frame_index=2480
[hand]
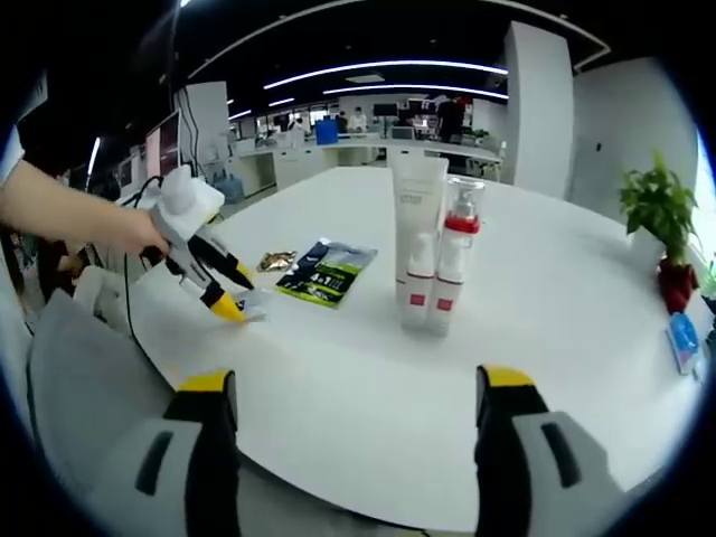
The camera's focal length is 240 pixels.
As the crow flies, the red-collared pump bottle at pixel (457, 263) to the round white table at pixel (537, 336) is 17.3 cm.
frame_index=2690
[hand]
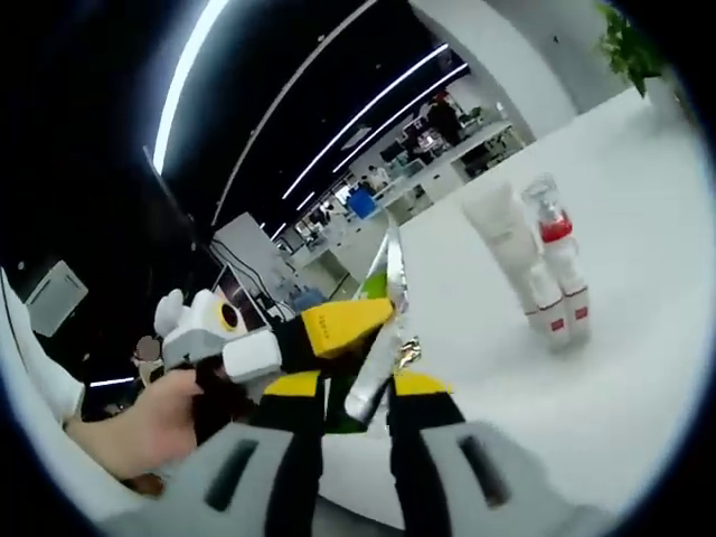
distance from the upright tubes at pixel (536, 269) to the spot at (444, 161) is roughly 261.5 cm
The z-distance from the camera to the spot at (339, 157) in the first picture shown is 291.3 cm.
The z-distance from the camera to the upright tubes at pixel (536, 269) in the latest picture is 16.0 cm.
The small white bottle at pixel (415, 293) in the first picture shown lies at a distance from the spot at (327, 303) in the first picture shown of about 12.9 cm.
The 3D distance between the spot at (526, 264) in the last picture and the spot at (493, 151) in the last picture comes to 326.3 cm.
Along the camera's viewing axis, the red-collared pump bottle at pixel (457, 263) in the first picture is 20.4 cm out.
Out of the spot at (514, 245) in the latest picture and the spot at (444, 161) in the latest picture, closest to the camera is the spot at (514, 245) in the latest picture.
